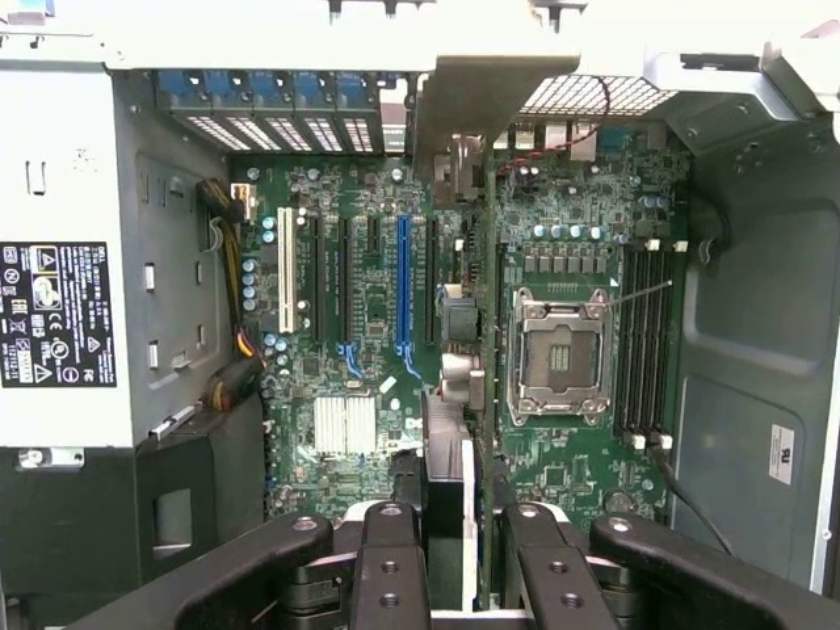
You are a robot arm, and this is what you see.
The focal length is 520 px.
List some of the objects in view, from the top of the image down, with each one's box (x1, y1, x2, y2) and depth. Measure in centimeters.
- white heat sink: [521, 75, 676, 117], 28.9 cm
- white heat sink: [186, 116, 251, 151], 27.9 cm
- green motherboard: [232, 130, 689, 529], 37.1 cm
- silver CPU socket: [507, 287, 612, 425], 37.9 cm
- white heat sink: [314, 396, 377, 454], 37.9 cm

